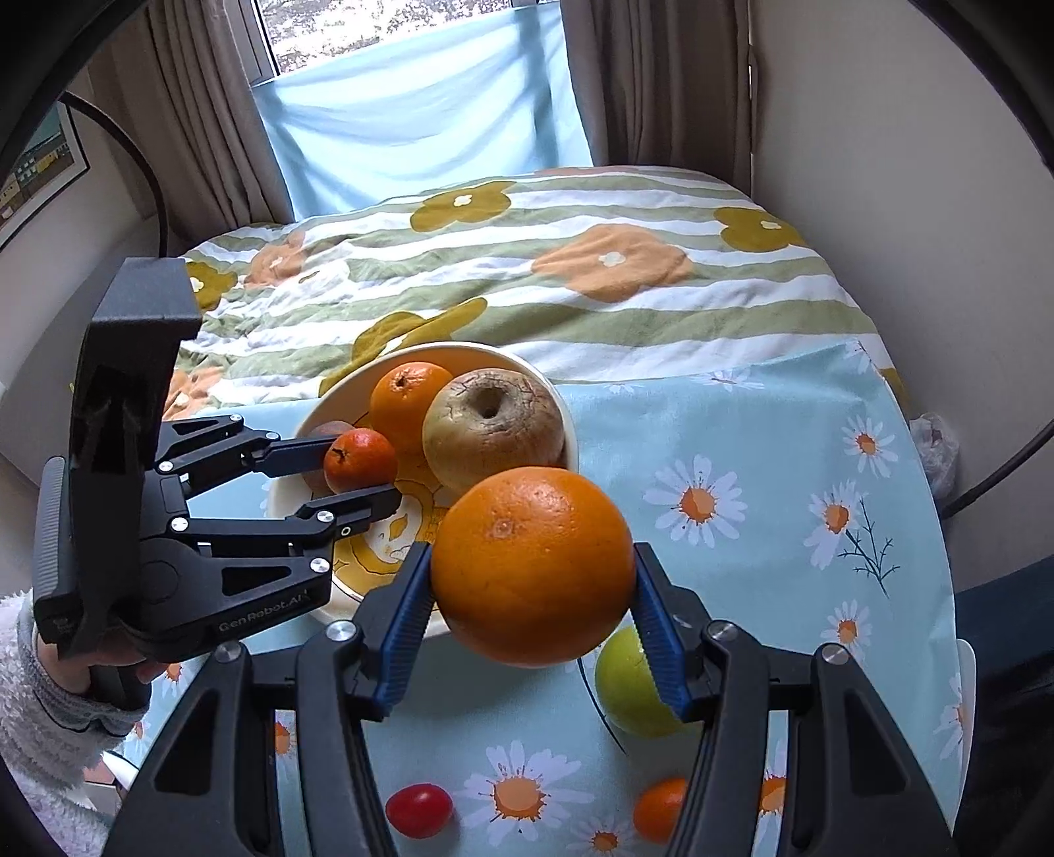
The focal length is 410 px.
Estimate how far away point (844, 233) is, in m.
0.621
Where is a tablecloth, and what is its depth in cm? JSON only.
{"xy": [756, 463], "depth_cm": 22.8}
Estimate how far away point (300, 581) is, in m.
0.113
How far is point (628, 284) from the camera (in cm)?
60.8
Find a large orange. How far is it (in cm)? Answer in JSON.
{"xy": [535, 565], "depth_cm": 8.7}
